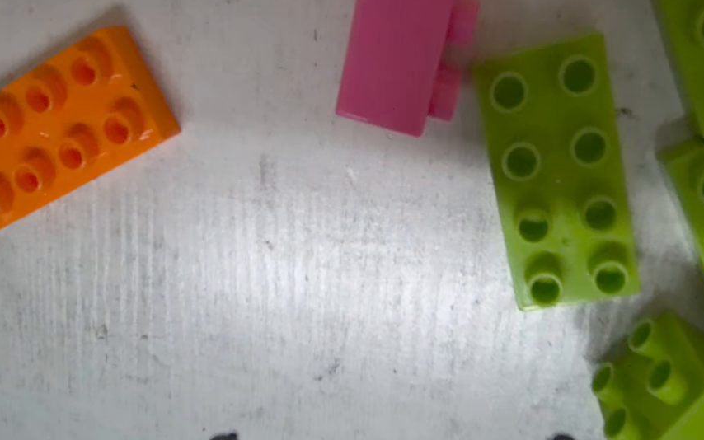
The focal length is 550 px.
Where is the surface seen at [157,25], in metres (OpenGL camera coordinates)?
(-0.054, 0.051, -0.155)

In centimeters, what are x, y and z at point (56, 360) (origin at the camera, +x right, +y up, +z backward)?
(-9.7, -4.2, -19.8)

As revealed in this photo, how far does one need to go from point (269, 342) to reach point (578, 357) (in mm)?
93

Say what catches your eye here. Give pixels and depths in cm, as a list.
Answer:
- pink brick (401,44): 11.3 cm

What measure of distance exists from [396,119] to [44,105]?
102 millimetres

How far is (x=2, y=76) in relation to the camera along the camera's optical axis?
16.9 centimetres

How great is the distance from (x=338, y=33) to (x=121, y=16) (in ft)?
0.204

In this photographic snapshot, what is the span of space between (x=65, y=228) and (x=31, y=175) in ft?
0.069

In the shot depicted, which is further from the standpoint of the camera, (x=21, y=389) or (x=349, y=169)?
(x=21, y=389)

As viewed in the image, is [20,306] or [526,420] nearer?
[526,420]

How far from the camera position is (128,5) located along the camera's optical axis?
154mm

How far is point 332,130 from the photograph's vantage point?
15.5cm

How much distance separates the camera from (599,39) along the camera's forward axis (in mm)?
125

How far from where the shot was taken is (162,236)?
0.176 m

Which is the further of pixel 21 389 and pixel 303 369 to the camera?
pixel 21 389

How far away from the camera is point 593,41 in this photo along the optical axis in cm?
12.5

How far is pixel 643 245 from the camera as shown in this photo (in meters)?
0.147

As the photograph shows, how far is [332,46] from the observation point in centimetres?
14.7
